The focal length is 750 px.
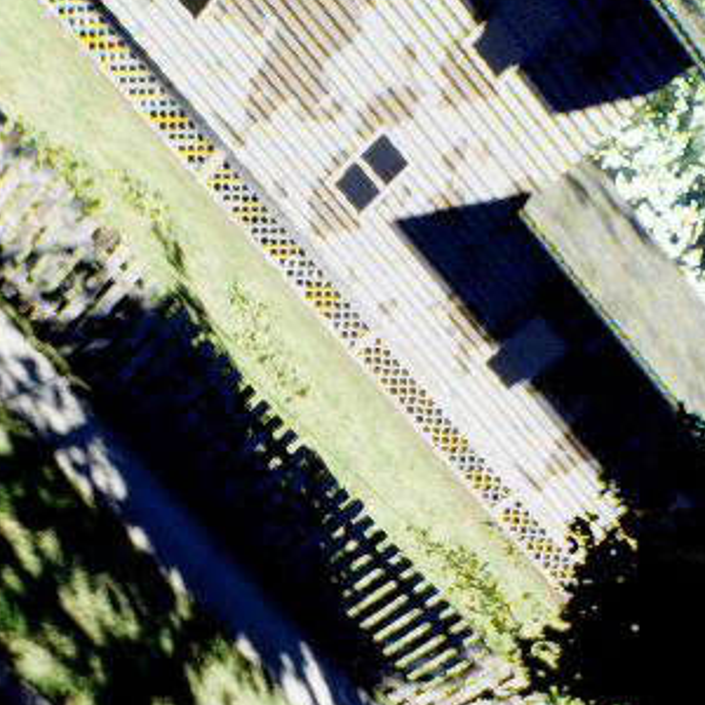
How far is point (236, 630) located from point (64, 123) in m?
9.57

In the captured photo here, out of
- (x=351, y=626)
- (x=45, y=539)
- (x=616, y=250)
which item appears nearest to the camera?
(x=45, y=539)

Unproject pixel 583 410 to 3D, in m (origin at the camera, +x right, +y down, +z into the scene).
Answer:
(4.98, 1.42, 17.20)

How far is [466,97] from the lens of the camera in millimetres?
16361

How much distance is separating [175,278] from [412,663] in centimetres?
694

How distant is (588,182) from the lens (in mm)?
19793

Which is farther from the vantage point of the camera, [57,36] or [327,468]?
[57,36]

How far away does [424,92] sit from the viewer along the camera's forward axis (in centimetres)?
1642

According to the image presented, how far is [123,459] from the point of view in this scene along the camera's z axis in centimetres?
680

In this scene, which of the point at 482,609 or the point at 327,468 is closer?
the point at 327,468

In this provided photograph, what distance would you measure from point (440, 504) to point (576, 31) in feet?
29.8

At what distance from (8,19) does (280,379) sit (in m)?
8.21

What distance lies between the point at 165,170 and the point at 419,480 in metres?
8.04

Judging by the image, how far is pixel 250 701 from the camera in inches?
224

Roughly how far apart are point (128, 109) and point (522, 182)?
8.29 metres

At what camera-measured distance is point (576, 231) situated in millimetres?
16998

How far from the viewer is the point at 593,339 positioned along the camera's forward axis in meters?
16.9

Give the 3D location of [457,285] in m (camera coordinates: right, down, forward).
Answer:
(2.14, -1.24, 17.01)

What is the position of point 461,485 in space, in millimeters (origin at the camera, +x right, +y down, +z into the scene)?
(2541, 3226, 17851)

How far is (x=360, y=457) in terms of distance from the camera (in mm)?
13074

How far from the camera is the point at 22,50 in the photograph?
44.6 feet

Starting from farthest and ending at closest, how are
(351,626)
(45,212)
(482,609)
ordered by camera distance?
(482,609)
(351,626)
(45,212)

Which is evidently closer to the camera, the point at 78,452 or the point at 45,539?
the point at 45,539
